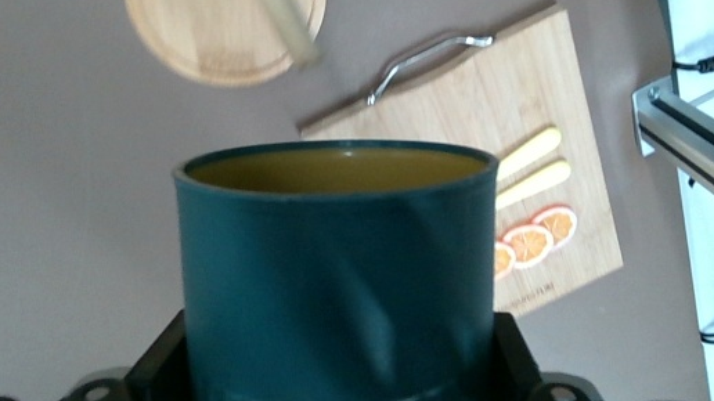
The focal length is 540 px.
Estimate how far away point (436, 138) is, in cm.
46.5
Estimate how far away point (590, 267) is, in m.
0.596
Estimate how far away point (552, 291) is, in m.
0.601
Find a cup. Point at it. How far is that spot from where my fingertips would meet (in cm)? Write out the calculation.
Where the fingertips would meet: pixel (345, 348), depth: about 16.4 cm
Cup: pixel (336, 292), depth: about 9.7 cm
Ahead = object depth - fingertip depth = 9.7 - 16.4 = -6.7 cm
Right of the fingertips: about 0.3 cm
Down from the fingertips: about -3.6 cm
Distance = sqrt(ahead^2 + right^2 + down^2) = sqrt((-6.7)^2 + 0.3^2 + (-3.6)^2) = 7.6 cm
